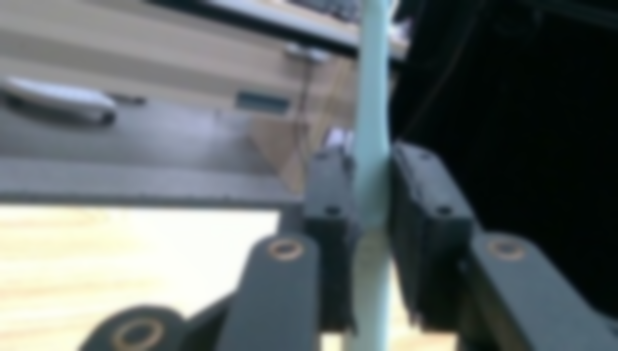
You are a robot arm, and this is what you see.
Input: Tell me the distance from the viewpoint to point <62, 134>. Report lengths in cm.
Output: 164.0
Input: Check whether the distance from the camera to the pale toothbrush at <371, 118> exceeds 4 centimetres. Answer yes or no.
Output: Yes.
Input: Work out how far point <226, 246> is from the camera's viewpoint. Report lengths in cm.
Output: 40.6
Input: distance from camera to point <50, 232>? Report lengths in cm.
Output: 34.9
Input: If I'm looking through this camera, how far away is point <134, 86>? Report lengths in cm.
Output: 134.3
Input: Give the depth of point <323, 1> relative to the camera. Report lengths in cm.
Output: 176.1
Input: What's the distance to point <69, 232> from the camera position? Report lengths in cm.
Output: 35.5
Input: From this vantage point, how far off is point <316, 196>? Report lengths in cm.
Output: 8.5
